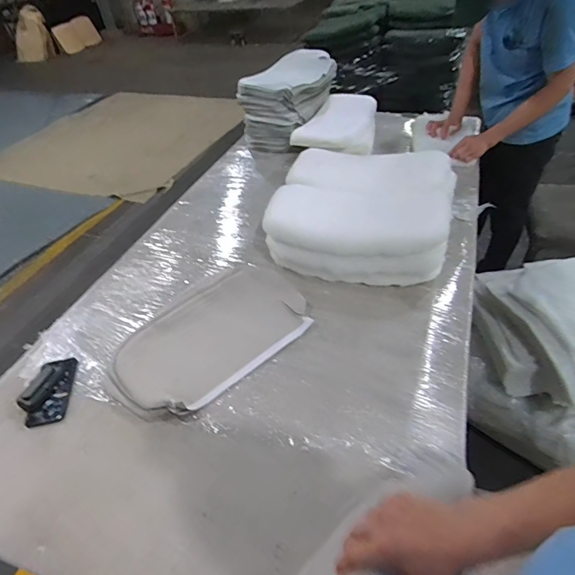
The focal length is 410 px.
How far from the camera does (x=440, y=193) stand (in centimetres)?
107.1

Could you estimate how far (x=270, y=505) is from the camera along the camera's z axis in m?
0.711

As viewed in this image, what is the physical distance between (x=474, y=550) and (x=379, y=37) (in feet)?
8.378

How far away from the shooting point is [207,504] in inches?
28.26

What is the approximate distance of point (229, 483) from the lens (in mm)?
745

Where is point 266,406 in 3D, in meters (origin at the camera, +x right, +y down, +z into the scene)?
(-0.044, 0.245, 0.845)

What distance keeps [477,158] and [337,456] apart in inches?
47.41

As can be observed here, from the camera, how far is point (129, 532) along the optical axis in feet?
2.270

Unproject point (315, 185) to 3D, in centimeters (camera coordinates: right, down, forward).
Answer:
(7.8, -28.8, 115.5)

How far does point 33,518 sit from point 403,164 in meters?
1.156

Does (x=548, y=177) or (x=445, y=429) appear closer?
(x=445, y=429)

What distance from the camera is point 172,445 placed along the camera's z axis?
0.799m

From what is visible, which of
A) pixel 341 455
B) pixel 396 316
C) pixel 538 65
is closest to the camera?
pixel 341 455

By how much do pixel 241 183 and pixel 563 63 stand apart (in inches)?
42.84

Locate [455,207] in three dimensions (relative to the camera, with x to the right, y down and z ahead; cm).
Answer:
(52.4, -25.0, 127.6)

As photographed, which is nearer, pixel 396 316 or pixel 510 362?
pixel 396 316

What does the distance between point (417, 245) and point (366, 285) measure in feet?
0.545

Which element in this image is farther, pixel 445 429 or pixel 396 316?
pixel 396 316

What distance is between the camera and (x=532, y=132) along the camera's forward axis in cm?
150.0

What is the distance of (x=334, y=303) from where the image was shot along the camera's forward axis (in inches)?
40.86

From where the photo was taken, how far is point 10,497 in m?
0.754

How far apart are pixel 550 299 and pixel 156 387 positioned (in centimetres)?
118.8

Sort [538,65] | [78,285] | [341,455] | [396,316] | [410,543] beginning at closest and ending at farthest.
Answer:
[410,543]
[341,455]
[396,316]
[538,65]
[78,285]
